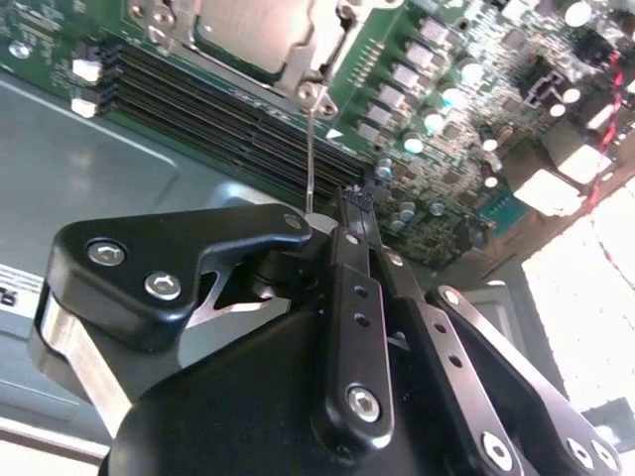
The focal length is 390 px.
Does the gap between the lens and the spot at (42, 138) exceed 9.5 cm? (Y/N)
Y
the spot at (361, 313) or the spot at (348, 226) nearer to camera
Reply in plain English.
The spot at (361, 313) is closer to the camera.
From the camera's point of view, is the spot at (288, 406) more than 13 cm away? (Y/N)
N
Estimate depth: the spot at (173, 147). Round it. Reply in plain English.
The camera is 22 cm from the spot at (173, 147).
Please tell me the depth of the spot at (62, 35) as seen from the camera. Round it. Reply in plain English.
Somewhere near 18 cm.
